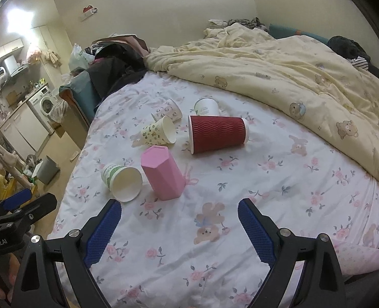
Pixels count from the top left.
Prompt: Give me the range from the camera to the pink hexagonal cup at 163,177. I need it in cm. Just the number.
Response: 24.8

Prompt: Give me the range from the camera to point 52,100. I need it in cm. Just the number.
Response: 187.0

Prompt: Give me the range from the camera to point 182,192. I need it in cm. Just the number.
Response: 29.6

